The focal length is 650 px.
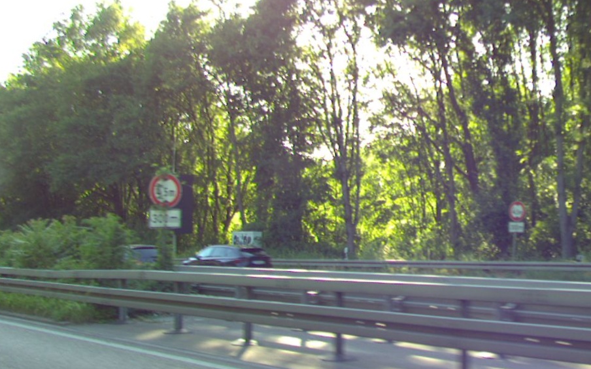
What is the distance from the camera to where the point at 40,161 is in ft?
191

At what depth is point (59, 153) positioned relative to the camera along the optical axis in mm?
53397

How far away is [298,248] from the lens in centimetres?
3873

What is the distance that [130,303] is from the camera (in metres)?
11.9

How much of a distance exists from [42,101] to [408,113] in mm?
26969

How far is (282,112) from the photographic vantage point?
4560cm

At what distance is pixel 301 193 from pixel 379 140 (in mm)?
6419

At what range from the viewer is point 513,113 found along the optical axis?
94.4 ft

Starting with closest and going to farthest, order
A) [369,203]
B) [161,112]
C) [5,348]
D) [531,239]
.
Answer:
[5,348]
[531,239]
[369,203]
[161,112]

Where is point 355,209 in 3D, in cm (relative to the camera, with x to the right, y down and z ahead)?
(348, 135, 3702)

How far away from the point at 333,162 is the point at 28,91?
82.2 feet

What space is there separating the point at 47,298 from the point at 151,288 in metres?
2.26

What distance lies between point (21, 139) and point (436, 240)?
106 ft

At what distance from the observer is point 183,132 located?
54.8 metres

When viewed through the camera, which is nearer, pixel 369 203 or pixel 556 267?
pixel 556 267

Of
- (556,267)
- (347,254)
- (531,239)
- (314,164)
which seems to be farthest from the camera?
(314,164)

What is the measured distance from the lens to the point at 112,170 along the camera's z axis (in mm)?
45564

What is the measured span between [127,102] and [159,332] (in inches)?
1481

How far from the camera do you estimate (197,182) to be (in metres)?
47.2

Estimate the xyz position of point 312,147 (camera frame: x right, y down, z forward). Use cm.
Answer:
(137, -259, 4901)

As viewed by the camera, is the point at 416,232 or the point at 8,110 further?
the point at 8,110

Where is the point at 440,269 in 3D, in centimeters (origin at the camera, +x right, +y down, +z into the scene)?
(587, 332, 2562)

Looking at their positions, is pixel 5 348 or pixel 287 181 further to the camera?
pixel 287 181
